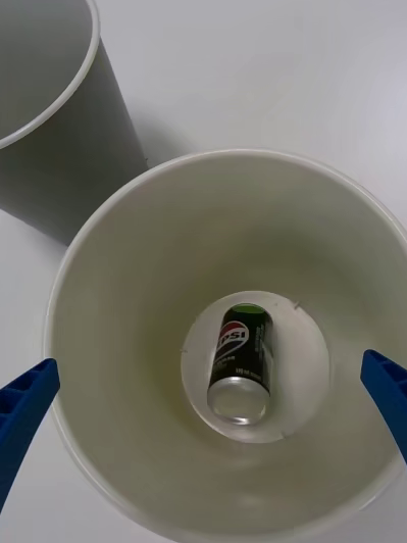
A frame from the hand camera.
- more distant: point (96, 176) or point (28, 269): Point (28, 269).
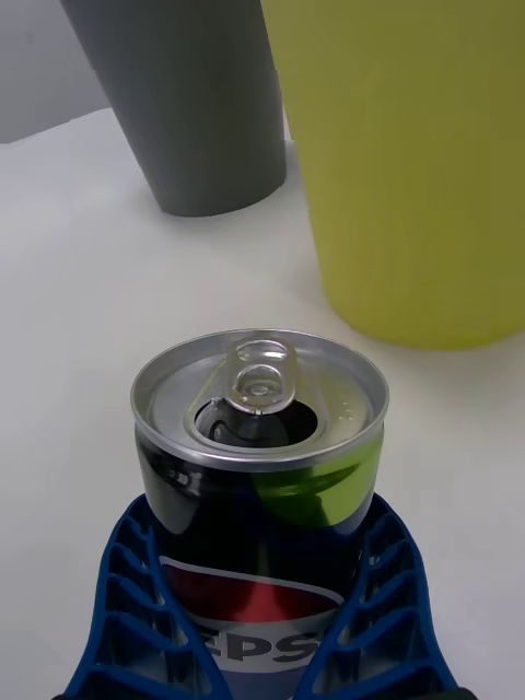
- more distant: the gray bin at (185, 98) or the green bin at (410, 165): The gray bin.
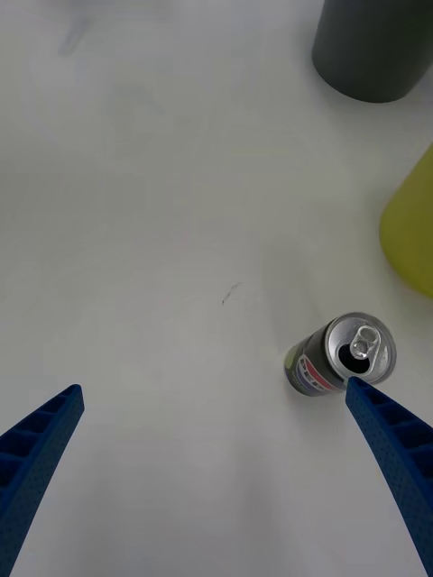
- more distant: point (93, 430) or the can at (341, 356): Point (93, 430).
